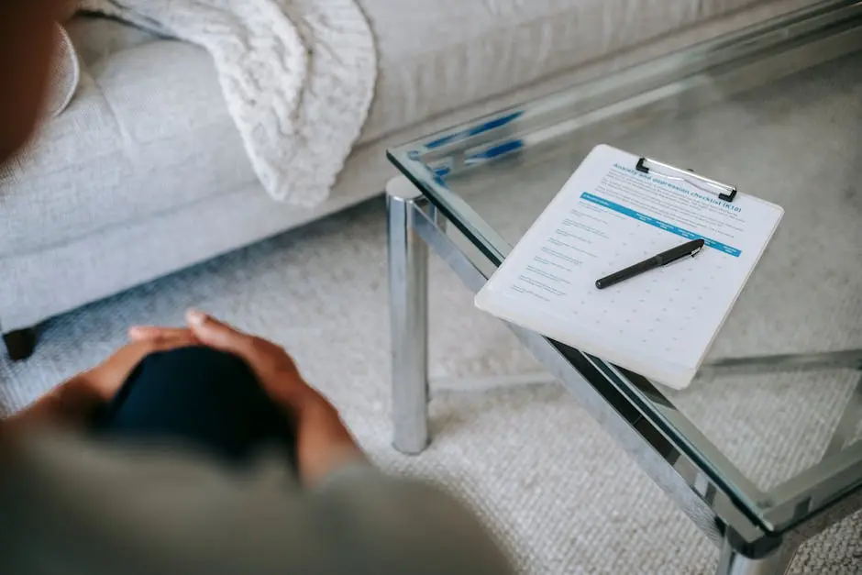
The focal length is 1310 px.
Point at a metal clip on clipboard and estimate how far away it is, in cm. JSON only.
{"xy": [687, 178], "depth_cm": 143.4}
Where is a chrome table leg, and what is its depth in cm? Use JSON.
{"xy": [408, 320], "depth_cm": 156.7}
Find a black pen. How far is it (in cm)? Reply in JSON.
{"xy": [652, 263], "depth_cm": 130.5}
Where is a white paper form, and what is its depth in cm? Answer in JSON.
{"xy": [622, 239], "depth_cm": 134.4}
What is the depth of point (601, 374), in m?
1.254
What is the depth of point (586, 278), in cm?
129.6
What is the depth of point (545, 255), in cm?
132.6
